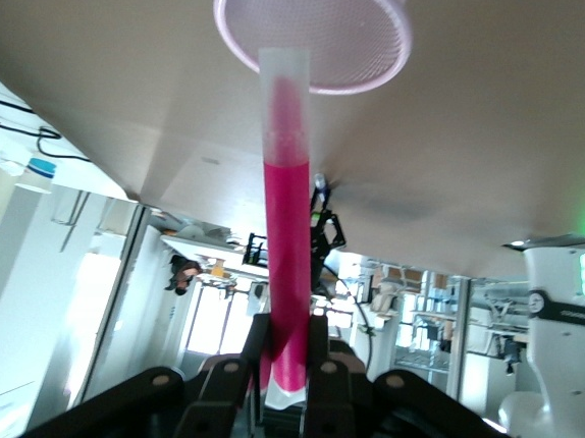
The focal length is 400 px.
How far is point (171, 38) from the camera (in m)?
0.361
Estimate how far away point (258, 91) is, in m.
0.424
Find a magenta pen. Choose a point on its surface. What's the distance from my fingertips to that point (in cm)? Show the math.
Where the fingertips would meet: at (292, 338), depth: about 16.4 cm
Magenta pen: at (287, 255), depth: about 13.2 cm
Forward = object depth - fingertip depth = 13.2 - 16.4 = -3.2 cm
Right of the fingertips: about 0.1 cm
Down from the fingertips: about -4.0 cm
Distance = sqrt(forward^2 + right^2 + down^2) = sqrt((-3.2)^2 + 0.1^2 + (-4.0)^2) = 5.1 cm
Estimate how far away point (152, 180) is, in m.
0.881
